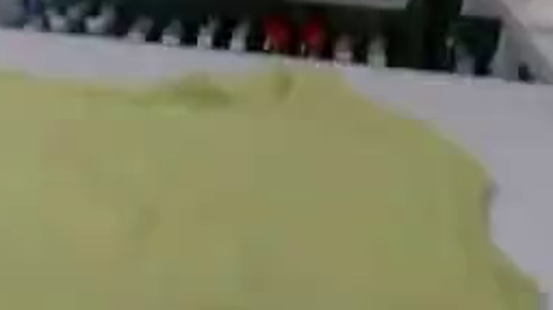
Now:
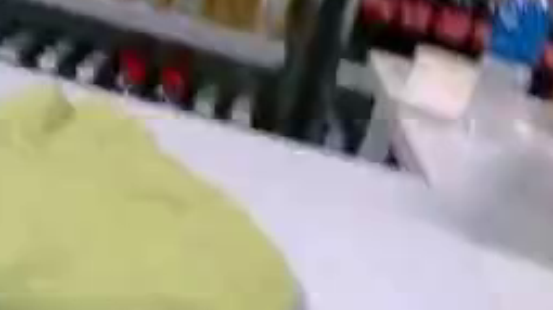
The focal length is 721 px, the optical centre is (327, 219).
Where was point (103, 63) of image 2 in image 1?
[249, 32]
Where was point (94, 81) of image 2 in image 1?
[246, 49]
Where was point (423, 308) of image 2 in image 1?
out of view
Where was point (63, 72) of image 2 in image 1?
[218, 46]
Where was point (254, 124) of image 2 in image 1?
[390, 63]
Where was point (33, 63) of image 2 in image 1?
[193, 43]
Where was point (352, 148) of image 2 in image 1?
[483, 70]
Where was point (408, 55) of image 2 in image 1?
out of view
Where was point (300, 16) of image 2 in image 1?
out of view
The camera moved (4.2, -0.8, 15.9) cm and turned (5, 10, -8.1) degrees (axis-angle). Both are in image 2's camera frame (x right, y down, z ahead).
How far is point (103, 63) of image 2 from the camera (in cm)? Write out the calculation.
In image 1: (249, 32)
Lens distortion: small
Corrected for the turn = (249, 32) rotated by (-5, -10, 8.1) degrees = (145, 75)
Parallax in x = 145 - 103 = 42 px
Pixels from centre = 145 - 327 = -182 px
Depth = (focal length * move right - pixels from centre * move ahead) / parallax = (721 * 4.2 - (-182) * 15.9) / 42 = (3028.2 - (-2893.8)) / 42 = 5922 / 42 = 141.0 cm
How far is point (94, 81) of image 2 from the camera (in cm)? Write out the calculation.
In image 1: (246, 49)
Lens distortion: small
Corrected for the turn = (246, 49) rotated by (-5, -10, 8.1) degrees = (139, 91)
Parallax in x = 139 - 94 = 45 px
Pixels from centre = 139 - 327 = -188 px
Depth = (focal length * move right - pixels from centre * move ahead) / parallax = (721 * 4.2 - (-188) * 15.9) / 45 = (3028.2 - (-2989.2)) / 45 = 6017.4 / 45 = 133.7 cm
